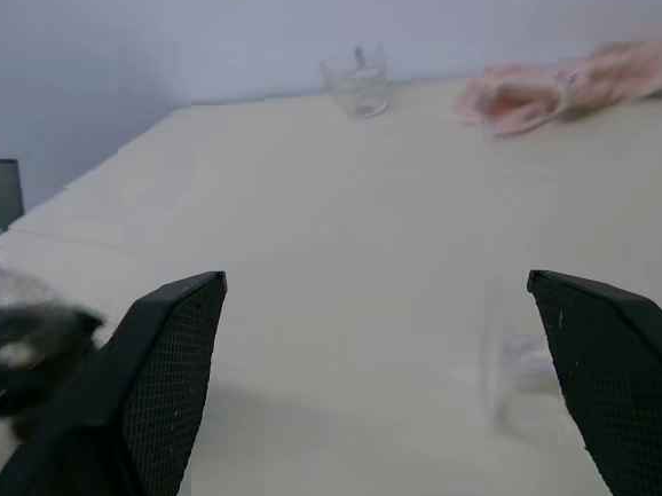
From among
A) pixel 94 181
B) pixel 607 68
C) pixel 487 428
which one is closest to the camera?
pixel 487 428

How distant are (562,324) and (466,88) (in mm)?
522

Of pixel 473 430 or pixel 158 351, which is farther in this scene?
pixel 473 430

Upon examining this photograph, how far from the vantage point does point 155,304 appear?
74 mm

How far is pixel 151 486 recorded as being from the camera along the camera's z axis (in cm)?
6.3

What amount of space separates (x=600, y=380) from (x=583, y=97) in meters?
0.452

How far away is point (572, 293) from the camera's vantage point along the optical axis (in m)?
0.086

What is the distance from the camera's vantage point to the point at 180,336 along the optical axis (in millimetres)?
75

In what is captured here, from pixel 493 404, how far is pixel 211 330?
0.656ft

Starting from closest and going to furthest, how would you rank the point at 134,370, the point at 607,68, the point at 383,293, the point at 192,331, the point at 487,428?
the point at 134,370
the point at 192,331
the point at 487,428
the point at 383,293
the point at 607,68

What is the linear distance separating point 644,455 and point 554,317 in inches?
1.27

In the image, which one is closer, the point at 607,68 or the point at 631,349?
the point at 631,349

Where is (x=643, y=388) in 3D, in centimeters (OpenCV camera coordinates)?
(4.6, 2.1, 6.6)

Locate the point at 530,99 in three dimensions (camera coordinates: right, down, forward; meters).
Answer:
(0.215, -0.161, 0.479)

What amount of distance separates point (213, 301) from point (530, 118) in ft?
1.498

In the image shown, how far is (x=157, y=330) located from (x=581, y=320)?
2.92 inches

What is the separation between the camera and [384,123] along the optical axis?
57.2cm

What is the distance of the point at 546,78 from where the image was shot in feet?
1.532

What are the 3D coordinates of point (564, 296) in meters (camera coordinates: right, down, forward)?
(0.047, 0.010, 0.089)

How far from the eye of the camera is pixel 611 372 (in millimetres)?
73

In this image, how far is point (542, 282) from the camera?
9.9 centimetres

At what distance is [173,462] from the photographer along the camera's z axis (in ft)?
0.231

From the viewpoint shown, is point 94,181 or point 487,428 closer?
point 487,428
